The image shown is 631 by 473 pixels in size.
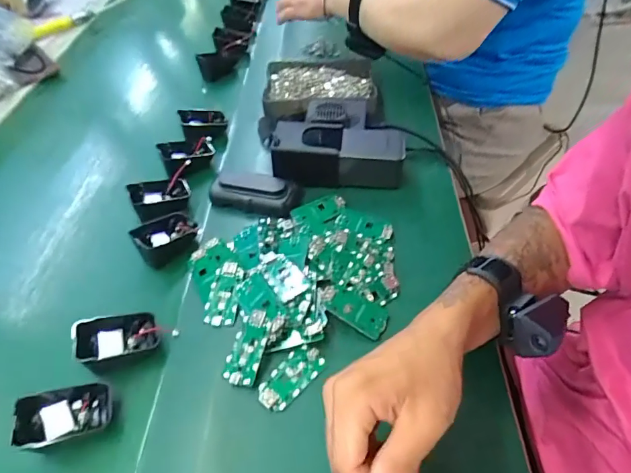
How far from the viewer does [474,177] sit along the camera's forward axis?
0.830 m

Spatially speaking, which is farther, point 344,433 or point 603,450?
point 603,450

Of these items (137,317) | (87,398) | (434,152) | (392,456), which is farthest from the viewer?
(434,152)

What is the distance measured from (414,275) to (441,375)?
215 millimetres

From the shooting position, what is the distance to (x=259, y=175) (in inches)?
20.40

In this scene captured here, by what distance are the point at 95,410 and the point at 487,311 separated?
1.083 feet

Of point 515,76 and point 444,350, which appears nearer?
point 444,350

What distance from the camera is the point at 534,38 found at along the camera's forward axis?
727 mm

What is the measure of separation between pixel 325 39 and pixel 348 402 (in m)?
0.682

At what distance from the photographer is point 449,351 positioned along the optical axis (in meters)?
0.275

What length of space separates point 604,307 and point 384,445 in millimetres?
302

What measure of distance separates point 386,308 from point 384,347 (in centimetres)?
12.6

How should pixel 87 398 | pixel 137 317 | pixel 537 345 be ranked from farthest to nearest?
1. pixel 137 317
2. pixel 87 398
3. pixel 537 345

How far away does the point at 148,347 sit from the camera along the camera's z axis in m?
0.398

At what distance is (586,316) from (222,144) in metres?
0.500

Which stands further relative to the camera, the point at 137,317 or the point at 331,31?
the point at 331,31

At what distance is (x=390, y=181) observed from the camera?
0.524 m

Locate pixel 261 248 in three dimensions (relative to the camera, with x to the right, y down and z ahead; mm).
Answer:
(-56, 12, 450)

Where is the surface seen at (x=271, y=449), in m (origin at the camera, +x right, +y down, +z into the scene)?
(-0.034, 0.167, 0.338)

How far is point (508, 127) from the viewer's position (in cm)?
79.4

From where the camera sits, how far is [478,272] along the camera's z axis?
1.135ft

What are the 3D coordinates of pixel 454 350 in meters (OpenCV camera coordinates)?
(0.089, 0.073, 0.276)

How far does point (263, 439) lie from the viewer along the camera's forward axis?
1.121 feet
